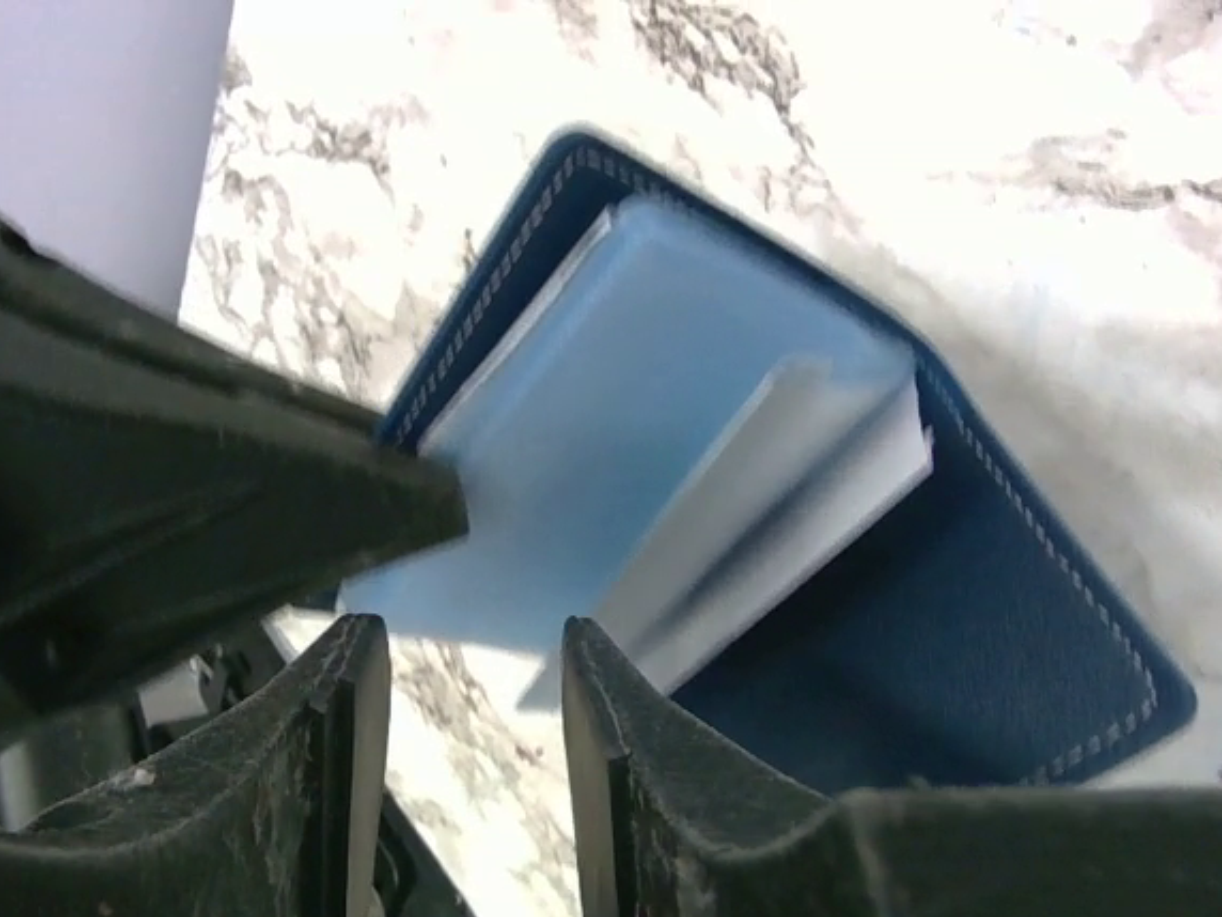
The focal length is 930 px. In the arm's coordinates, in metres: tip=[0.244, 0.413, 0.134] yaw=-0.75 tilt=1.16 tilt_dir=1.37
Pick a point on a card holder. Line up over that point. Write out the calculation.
Card holder: at (956, 663)
Where the gripper would land: (646, 620)
Offset right in the image ≈ 0.049 m
Offset up in the image ≈ -0.005 m
Image right, in the arm's axes = (cos(yaw), sin(yaw)) = (cos(-0.75), sin(-0.75)) = (0.732, -0.682)
Image up, in the arm's axes = (-sin(yaw), cos(yaw)) = (0.682, 0.732)
Move = offset right × image right + offset up × image up = 0.049 × (0.732, -0.682) + (-0.005) × (0.682, 0.732) = (0.032, -0.037) m
Target = tip + move = (0.244, 0.413) + (0.032, -0.037) = (0.276, 0.376) m
Distance to move = √(0.032² + (-0.037)²) = 0.049 m
Lined up before moving (within 0.02 m)? 0.049 ≥ 0.02, so no
